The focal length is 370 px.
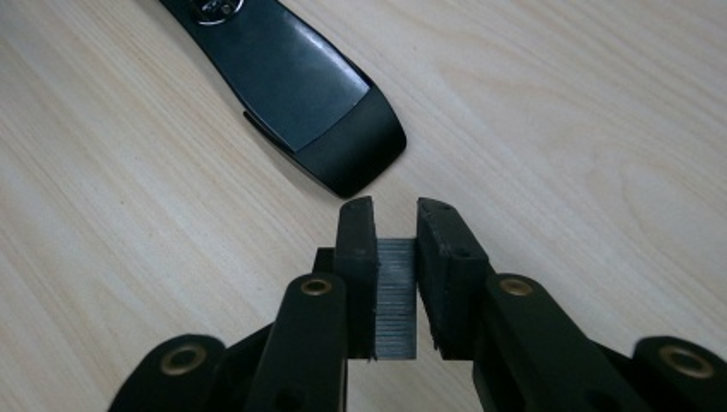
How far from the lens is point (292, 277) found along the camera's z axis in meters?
0.15

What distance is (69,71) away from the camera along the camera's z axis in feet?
0.62

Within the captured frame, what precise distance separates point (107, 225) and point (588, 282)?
0.21 m

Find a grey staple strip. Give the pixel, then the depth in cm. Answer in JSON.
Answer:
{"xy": [395, 297], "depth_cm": 8.9}

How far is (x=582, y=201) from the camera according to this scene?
152 millimetres

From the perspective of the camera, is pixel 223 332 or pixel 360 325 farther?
pixel 223 332

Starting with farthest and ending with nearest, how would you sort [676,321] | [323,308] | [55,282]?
1. [55,282]
2. [676,321]
3. [323,308]

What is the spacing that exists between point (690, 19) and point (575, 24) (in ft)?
0.16

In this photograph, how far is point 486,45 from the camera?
0.565 ft

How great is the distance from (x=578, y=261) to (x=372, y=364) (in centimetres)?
9.1

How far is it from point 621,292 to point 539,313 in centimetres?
10.6

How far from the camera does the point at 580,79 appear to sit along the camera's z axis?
16.5 cm

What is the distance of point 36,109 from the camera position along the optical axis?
184 millimetres

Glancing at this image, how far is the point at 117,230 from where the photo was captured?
0.17m

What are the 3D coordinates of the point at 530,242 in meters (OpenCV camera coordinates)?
(0.068, 0.015, 0.150)

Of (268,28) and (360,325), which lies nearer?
(360,325)

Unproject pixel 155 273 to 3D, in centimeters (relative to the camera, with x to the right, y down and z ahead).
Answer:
(-9.0, 2.9, 16.0)

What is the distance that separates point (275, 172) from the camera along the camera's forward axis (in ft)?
0.55
